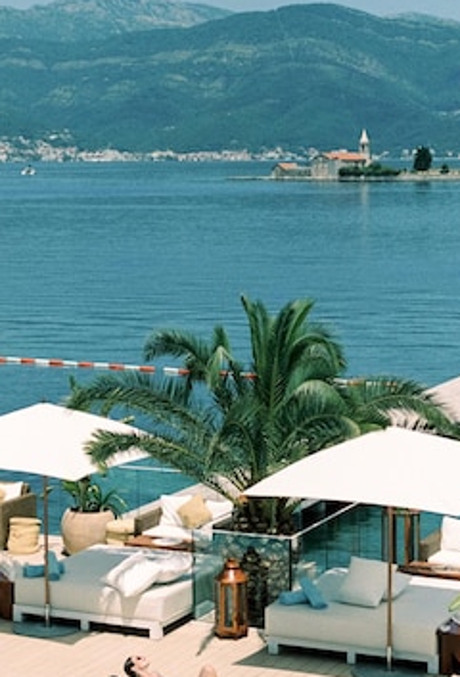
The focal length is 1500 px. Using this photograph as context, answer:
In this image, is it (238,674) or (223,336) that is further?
(223,336)

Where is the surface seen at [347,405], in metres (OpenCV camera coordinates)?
(1.29, 0.73, 16.40)

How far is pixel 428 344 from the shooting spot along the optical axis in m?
61.4

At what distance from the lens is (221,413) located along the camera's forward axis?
16791mm

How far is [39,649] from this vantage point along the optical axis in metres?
14.9

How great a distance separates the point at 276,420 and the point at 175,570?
1.92m

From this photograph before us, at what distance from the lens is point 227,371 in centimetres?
1732

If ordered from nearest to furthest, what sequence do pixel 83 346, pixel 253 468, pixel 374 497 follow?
pixel 374 497
pixel 253 468
pixel 83 346

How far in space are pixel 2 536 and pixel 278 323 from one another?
4.74 meters

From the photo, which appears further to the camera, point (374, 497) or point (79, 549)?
point (79, 549)

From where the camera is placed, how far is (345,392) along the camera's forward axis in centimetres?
1663

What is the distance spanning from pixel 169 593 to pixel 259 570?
0.99 metres

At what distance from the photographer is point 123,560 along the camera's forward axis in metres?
16.0

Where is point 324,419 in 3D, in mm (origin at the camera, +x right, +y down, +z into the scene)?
(1008, 855, 15969)

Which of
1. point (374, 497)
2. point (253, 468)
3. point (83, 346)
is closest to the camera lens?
point (374, 497)

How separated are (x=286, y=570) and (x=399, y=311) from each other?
58.2 metres

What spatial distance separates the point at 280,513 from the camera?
16.0m

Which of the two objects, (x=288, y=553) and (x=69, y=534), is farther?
(x=69, y=534)

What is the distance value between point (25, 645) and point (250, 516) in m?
2.70

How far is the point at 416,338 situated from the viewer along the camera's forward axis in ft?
206

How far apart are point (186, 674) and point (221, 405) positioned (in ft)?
11.7

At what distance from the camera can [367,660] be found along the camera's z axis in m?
14.4

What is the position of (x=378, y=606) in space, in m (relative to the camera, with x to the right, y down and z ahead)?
(1.41, 2.55, 14.36)
